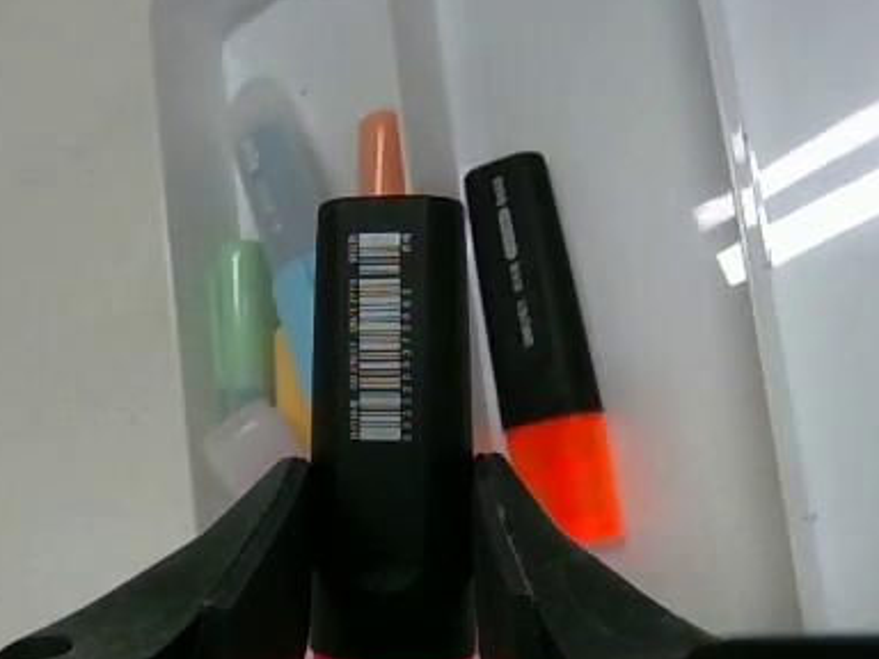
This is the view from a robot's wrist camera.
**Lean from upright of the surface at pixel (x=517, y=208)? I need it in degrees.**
85

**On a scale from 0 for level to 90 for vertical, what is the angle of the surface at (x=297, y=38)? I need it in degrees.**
2

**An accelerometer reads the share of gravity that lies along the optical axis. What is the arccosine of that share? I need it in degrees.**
26

